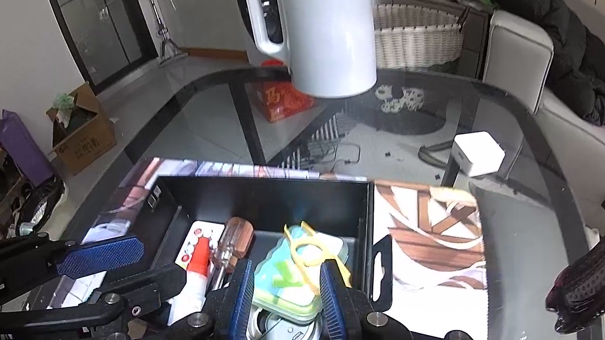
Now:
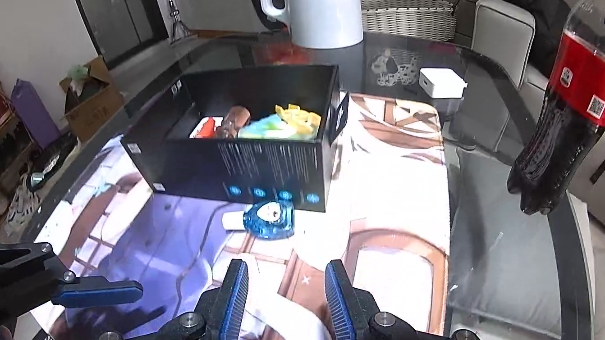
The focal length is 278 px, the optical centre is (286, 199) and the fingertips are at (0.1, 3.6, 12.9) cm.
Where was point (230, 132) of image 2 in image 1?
[229, 262]
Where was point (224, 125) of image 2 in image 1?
[222, 251]
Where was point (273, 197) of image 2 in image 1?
out of view
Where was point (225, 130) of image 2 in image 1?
[223, 260]
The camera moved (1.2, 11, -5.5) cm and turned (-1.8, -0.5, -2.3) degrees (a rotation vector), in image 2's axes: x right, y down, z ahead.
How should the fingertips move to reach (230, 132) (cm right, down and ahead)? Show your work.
In image 1: (229, 262)
Lens distortion: small
With the camera's turn undone = (229, 262) rotated by (1.8, 0.5, 2.3) degrees = (230, 251)
Shift in y = 251 - 132 = 119 px
Pixels from centre = 251 - 199 = 52 px
Depth = (focal length · move down - pixels from centre · move ahead) / shift = (278 · 11 - 52 · (-5.5)) / 119 = (3058 - (-286)) / 119 = 3344 / 119 = 28.1 cm
Right of the camera ≈ -5.9 cm
Down from the camera ≈ -7.2 cm
From the fingertips = (right, down, depth) - fingertips = (-5.9, -7.2, 28.1) - (0.1, 3.6, 12.9) = (-6.0, -10.8, 15.2) cm
Between the fingers? no
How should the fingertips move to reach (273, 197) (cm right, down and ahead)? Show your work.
In image 1: out of view, so can't triangulate
Depth by eye ≈ 22.1 cm
Right of the camera = (x - centre x) · depth / focal length = (273 - 286) · 22.1 / 278 = -1.0 cm
Down from the camera = (y - centre y) · depth / focal length = (197 - 199) · 22.1 / 278 = -0.2 cm
From the fingertips = (right, down, depth) - fingertips = (-1.0, -0.2, 22.1) - (0.1, 3.6, 12.9) = (-1.1, -3.8, 9.2) cm
Between the fingers? no
